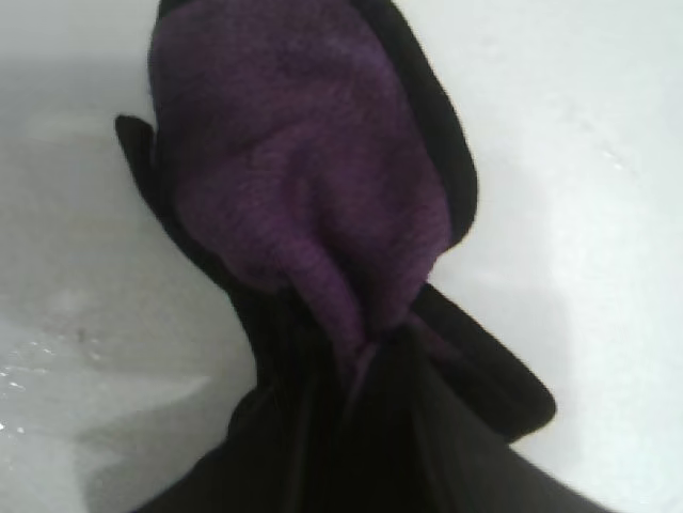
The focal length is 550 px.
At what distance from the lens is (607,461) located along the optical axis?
0.14 meters

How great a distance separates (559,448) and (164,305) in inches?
4.17

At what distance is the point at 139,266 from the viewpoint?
5.31 inches

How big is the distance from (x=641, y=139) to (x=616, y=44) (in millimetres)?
24

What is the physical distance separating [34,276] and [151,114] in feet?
0.16

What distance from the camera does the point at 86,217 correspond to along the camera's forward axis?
0.13 meters

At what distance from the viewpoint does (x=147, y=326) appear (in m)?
0.14

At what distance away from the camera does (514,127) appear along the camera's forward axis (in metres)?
0.14

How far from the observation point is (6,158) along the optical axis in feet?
0.44

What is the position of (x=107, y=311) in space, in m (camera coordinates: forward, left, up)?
(0.136, 0.058, -0.016)

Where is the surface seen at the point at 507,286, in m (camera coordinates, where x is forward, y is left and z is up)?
(0.139, -0.041, -0.011)

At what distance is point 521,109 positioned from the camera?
0.14 m

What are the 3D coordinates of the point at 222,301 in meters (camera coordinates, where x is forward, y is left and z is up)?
(0.135, 0.030, -0.014)

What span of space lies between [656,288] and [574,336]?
2.4 centimetres

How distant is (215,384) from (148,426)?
2.0cm

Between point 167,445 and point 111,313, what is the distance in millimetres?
35

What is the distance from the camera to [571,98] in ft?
0.45

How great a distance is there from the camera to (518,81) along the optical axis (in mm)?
136
